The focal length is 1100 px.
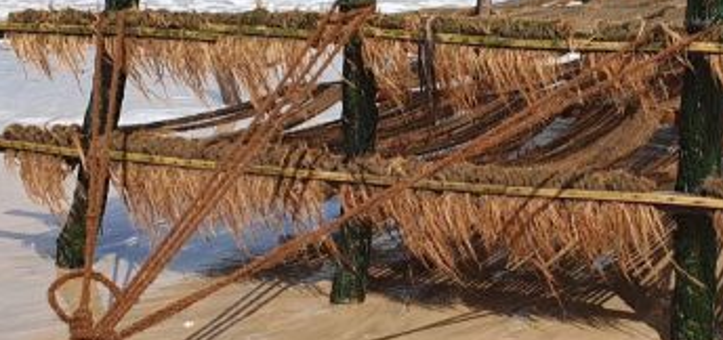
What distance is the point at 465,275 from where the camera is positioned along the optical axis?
551 centimetres

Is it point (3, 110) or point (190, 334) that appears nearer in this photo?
point (190, 334)

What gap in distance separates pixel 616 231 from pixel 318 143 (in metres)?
1.97

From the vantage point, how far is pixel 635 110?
6.66m

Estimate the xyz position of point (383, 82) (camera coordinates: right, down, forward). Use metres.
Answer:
(0.10, -0.38, 4.79)

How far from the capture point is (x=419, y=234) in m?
4.67

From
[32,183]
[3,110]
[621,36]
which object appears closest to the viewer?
[621,36]

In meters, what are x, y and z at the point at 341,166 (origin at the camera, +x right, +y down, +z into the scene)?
(-0.08, -0.01, 4.80)

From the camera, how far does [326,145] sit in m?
5.71

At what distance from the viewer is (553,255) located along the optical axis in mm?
4471

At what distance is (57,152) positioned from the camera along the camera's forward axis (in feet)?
17.5

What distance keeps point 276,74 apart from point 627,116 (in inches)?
101

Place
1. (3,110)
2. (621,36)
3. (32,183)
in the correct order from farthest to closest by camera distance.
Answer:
(3,110) > (32,183) > (621,36)

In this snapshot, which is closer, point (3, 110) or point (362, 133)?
point (362, 133)

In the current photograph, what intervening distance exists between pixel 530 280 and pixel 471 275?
299 mm

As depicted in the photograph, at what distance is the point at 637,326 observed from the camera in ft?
16.0

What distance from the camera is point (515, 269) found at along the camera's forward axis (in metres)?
5.32

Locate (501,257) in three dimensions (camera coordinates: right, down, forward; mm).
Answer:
(724, 451, 5668)

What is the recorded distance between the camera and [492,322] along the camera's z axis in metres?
5.02

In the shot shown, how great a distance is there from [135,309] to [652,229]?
8.21 feet

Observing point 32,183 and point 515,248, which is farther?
point 32,183

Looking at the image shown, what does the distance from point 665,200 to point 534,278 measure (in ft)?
4.38

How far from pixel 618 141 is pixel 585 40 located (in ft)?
5.83
